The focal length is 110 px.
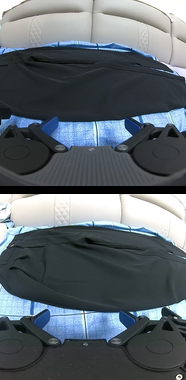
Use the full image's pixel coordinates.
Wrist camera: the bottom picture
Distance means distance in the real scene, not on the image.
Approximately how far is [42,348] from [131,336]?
6.0 cm

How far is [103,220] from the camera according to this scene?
0.48m

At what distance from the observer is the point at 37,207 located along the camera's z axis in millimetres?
392

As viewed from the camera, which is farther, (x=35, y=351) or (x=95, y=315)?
(x=95, y=315)

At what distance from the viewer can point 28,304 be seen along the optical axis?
0.644ft

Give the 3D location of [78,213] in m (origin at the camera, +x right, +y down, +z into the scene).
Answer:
(-0.067, -0.371, 0.445)

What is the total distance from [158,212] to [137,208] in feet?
0.52

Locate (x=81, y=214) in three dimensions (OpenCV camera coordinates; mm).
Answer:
(-50, -366, 451)

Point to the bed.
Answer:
(14, 302)

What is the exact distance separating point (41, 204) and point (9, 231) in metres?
0.22

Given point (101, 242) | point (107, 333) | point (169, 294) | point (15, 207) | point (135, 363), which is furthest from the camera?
point (15, 207)

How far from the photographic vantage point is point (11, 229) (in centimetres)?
37.0

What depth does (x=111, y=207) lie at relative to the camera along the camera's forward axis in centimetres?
45.7

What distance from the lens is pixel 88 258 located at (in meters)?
0.26

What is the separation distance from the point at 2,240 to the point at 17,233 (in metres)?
0.10

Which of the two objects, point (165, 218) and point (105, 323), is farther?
point (165, 218)

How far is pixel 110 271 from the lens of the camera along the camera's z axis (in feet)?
0.83

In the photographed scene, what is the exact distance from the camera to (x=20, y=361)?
0.04m
